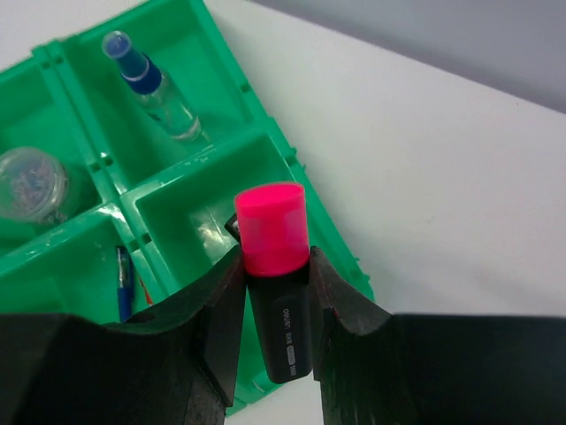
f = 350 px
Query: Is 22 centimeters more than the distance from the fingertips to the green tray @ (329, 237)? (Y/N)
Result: Y
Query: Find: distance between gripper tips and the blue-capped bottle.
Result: approx. 15.8 centimeters
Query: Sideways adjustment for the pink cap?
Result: left by 0.1 centimeters
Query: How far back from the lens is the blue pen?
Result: approx. 29.5 centimeters
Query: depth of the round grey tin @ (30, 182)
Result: approx. 26.4 centimeters
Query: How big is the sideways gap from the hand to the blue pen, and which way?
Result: left by 13.7 centimeters
